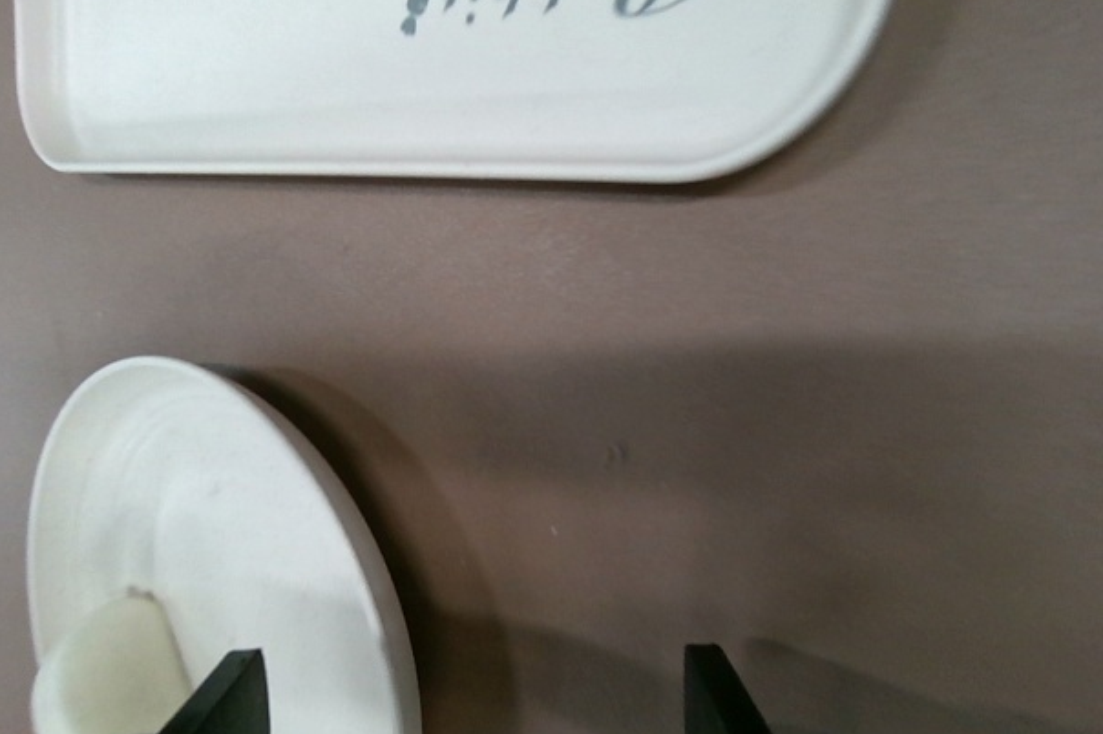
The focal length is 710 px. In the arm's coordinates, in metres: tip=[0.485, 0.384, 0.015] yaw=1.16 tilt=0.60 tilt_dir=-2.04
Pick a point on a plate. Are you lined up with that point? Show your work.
Plate: at (448, 70)
Spot straight below the gripper: (525, 629)
Gap right in the picture ≈ -0.016 m
Gap up in the picture ≈ 0.139 m
Picture right, in the arm's axes = (cos(yaw), sin(yaw)) = (cos(1.16), sin(1.16)) = (0.399, 0.917)
Picture up, in the arm's axes = (-sin(yaw), cos(yaw)) = (-0.917, 0.399)
Move = gap right · picture right + gap up · picture up = -0.016 · (0.399, 0.917) + 0.139 · (-0.917, 0.399) = (-0.134, 0.041) m
Goal = tip + move = (0.485, 0.384) + (-0.134, 0.041) = (0.351, 0.425) m
Length of the move = √((-0.134)² + 0.041²) = 0.140 m
Lined up (within 0.02 m)? 0.140 ≥ 0.02, so no
